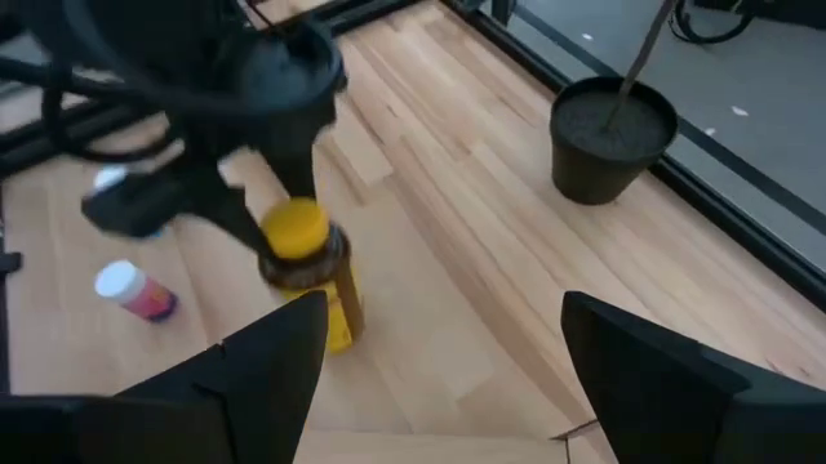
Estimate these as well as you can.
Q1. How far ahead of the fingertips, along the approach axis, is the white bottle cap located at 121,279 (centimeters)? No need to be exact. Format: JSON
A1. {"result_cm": 26}

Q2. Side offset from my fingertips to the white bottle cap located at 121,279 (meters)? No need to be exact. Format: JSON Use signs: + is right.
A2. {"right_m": -0.28}

